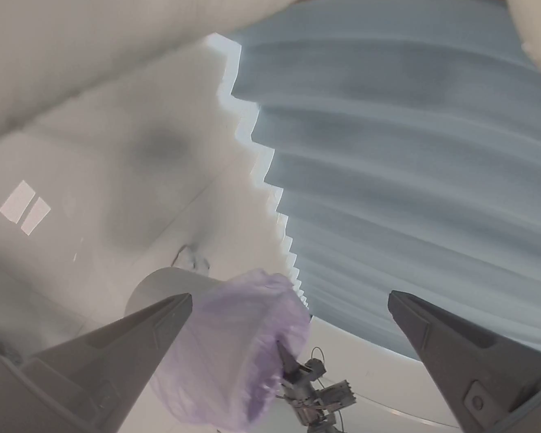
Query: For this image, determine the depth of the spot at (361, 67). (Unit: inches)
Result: 13.2
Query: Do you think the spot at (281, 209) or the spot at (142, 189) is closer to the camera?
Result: spot at (142, 189)
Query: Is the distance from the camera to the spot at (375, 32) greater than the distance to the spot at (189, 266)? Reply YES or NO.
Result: NO
